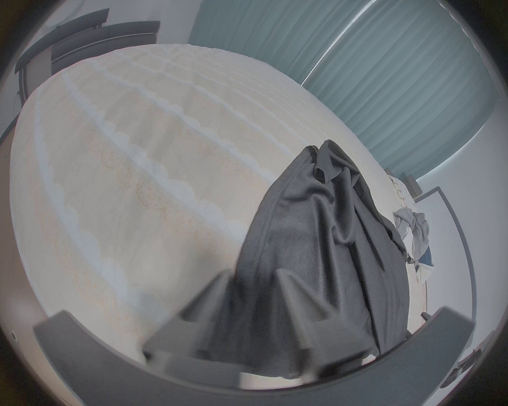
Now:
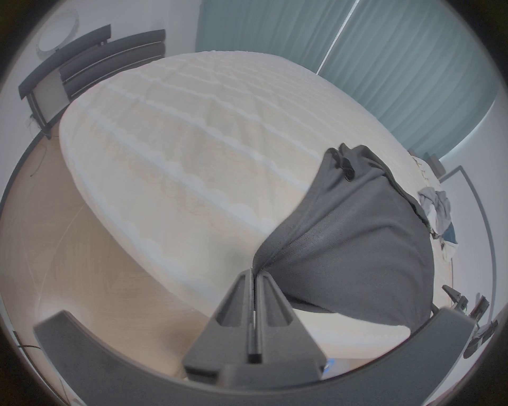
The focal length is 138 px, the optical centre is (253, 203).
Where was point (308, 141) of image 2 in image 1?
[244, 141]
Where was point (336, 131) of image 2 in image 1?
[298, 136]
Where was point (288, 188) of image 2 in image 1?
[169, 211]
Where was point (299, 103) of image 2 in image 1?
[257, 100]
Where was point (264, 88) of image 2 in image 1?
[217, 80]
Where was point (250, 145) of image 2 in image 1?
[141, 144]
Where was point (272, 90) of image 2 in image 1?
[226, 83]
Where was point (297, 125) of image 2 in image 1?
[236, 121]
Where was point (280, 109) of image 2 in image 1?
[221, 102]
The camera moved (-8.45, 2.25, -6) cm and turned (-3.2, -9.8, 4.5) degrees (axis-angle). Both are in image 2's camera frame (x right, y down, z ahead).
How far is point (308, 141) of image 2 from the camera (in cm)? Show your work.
Match in image 1: (244, 141)
Lens distortion: too large to triangulate
Depth by eye ≈ 21.3 cm
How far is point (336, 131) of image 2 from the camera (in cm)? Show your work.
Match in image 1: (298, 136)
Lens distortion: too large to triangulate
Depth by eye ≈ 27.4 cm
